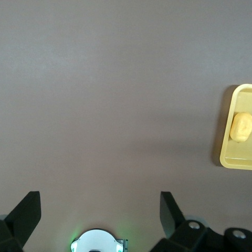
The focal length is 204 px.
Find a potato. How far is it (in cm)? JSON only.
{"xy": [242, 127], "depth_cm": 59.5}
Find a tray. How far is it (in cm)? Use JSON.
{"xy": [224, 157], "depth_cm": 64.1}
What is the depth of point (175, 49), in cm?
58.9
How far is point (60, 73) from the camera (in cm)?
61.4
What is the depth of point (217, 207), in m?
0.685
